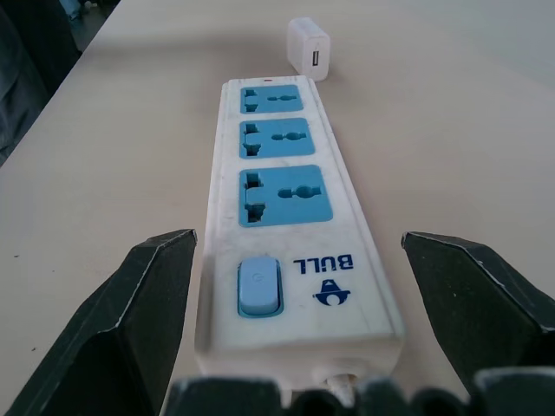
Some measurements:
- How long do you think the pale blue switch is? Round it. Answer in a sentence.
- At full length, the pale blue switch measures close to 2 centimeters.
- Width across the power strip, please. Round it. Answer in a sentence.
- The real-world width of the power strip is close to 6 centimeters.
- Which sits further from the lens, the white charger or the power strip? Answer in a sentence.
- Measured from the camera, the farther of the power strip and the white charger is the white charger.
